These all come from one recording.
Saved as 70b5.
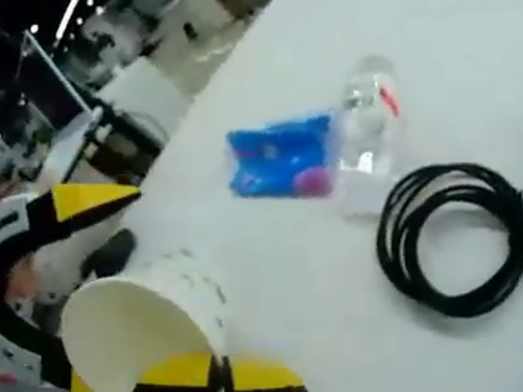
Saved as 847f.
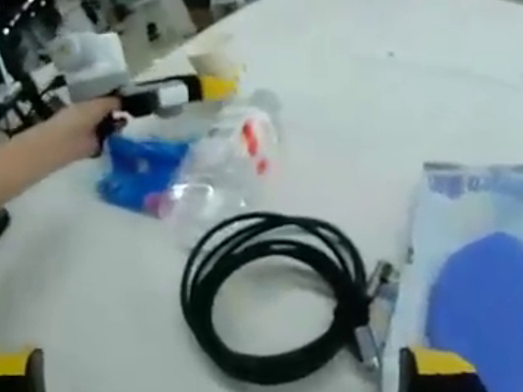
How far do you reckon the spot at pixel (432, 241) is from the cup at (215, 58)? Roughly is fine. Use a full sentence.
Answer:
From the spot at pixel (432, 241) to the cup at (215, 58) it is 284 millimeters.
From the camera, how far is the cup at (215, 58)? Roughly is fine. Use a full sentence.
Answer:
The cup at (215, 58) appears at a camera distance of 326 millimeters.
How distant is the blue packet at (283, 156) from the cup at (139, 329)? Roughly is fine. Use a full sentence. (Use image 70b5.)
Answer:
The distance separating the cup at (139, 329) and the blue packet at (283, 156) is roughly 247 millimeters.
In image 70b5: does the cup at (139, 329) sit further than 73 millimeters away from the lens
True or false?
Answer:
True
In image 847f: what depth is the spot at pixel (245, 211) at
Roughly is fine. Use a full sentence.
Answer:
Measured from the camera, the spot at pixel (245, 211) is 245 millimeters away.
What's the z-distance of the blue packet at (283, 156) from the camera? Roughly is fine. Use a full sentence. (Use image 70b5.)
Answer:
The camera sees the blue packet at (283, 156) at a depth of 323 millimeters.
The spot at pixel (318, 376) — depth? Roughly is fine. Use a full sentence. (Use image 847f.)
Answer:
The camera sees the spot at pixel (318, 376) at a depth of 146 millimeters.
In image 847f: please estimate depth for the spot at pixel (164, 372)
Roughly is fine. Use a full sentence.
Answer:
Relative to the camera, the spot at pixel (164, 372) sits at a depth of 166 millimeters.
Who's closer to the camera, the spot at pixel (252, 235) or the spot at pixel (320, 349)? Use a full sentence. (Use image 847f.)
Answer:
Between the spot at pixel (252, 235) and the spot at pixel (320, 349), the lens is nearest to the spot at pixel (320, 349).
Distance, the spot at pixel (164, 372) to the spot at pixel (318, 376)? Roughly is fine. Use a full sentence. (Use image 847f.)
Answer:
The Euclidean distance from the spot at pixel (164, 372) to the spot at pixel (318, 376) measures 95 millimeters.
